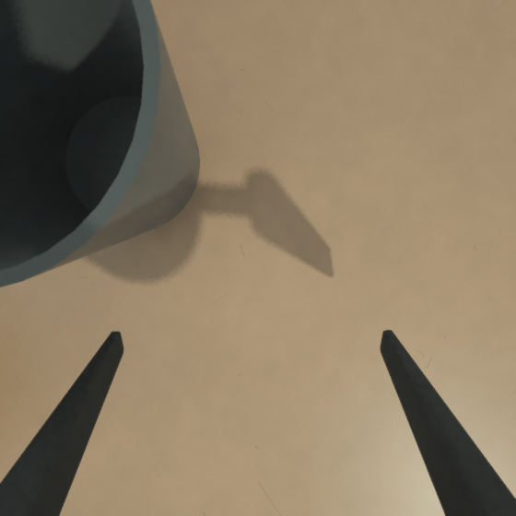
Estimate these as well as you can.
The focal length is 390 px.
1. find the forward offset of the cup from the fingertips along the gripper's axis
Options: 1.2 inches | 2.5 inches
2.5 inches
2. find the forward offset of the surface at (475, 373) from the fingertips along the gripper's axis
Options: 0.6 inches | 1.1 inches | 2.2 inches
0.6 inches
3. find the forward offset of the surface at (374, 70) from the fingertips along the gripper's axis
Options: 2.6 inches | 1.4 inches | 4.9 inches | 8.9 inches
2.6 inches
4. How far apart are the fingertips and the surface at (181, 461)?
Options: 3.0 inches | 1.4 inches | 2.1 inches | 1.0 inches
3.0 inches
5. Lateral shift needed to align the end effector with the cup?
Options: 2.5 inches to the left | 2.5 inches to the right
2.5 inches to the left
